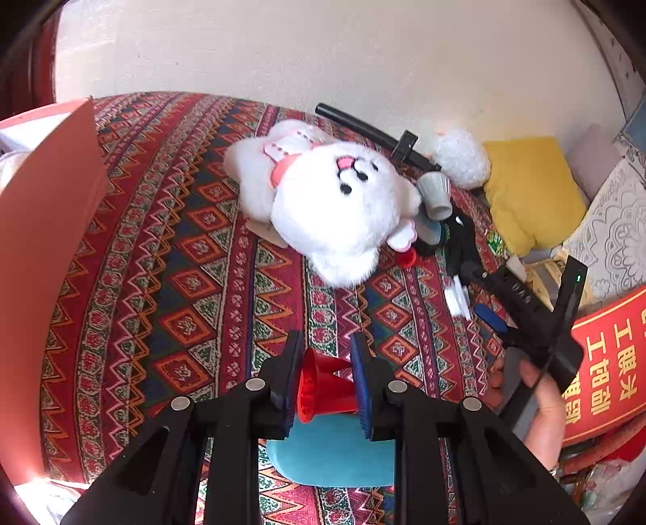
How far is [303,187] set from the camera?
0.235 meters

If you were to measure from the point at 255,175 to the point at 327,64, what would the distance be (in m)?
0.370

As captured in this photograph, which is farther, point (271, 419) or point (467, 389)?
point (467, 389)

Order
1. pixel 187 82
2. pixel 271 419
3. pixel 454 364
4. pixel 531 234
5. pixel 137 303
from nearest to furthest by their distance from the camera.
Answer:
pixel 271 419 → pixel 137 303 → pixel 454 364 → pixel 187 82 → pixel 531 234

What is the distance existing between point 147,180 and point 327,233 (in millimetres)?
248

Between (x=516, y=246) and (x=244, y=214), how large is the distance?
2.278ft

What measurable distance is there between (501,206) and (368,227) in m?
0.604

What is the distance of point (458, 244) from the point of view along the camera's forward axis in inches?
15.18

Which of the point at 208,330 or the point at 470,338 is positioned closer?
the point at 208,330

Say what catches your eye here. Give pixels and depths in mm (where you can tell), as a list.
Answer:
- small red funnel [323,386]: 110 mm
- orange box [45,250]
- patterned bedspread [162,283]: 203 mm

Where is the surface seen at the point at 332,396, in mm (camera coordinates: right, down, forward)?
(4, 58, 110)

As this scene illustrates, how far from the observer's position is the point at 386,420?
69mm

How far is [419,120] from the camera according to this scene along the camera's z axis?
0.514 m

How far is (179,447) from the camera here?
4.7 centimetres

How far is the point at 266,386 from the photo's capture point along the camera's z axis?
0.260ft

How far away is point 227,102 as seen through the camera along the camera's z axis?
408mm

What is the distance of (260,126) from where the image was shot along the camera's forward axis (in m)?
0.393

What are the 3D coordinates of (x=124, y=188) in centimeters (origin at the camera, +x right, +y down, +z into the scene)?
(-25.3, -11.1, 22.8)
